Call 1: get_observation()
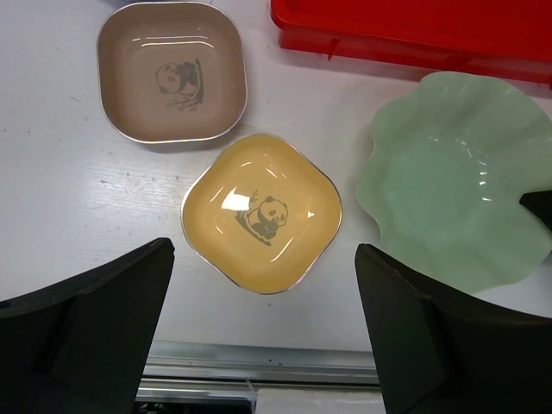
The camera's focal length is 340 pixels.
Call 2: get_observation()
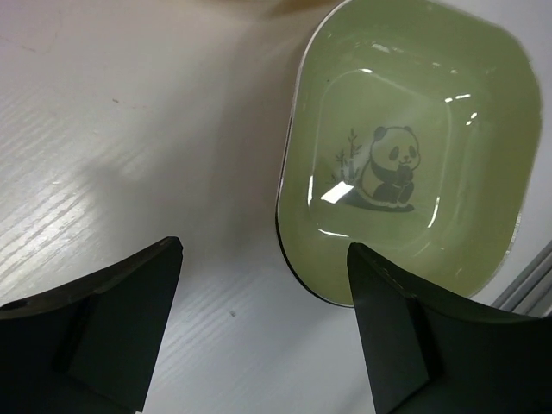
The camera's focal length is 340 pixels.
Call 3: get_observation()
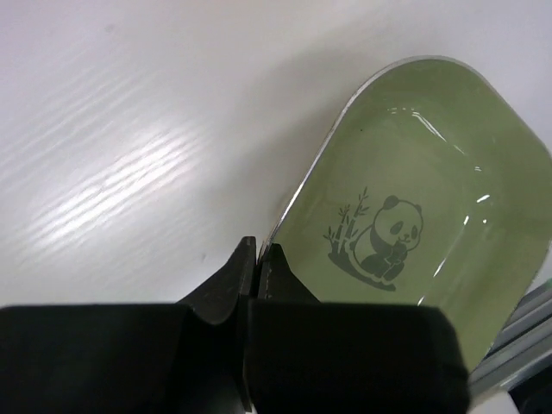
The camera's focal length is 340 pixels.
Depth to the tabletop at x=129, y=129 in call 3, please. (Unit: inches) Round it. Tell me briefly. I'd estimate 6 inches.
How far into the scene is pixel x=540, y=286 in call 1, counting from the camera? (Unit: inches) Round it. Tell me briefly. 16 inches or so.
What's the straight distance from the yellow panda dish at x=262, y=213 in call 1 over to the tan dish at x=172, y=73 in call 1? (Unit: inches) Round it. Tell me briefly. Roughly 7 inches.
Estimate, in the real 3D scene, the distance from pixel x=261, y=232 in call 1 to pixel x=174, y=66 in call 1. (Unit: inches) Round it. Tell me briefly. I'd say 8 inches.
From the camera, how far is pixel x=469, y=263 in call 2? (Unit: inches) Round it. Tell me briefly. Estimated at 8 inches.
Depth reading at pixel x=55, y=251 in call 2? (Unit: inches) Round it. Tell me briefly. It's about 6 inches away.
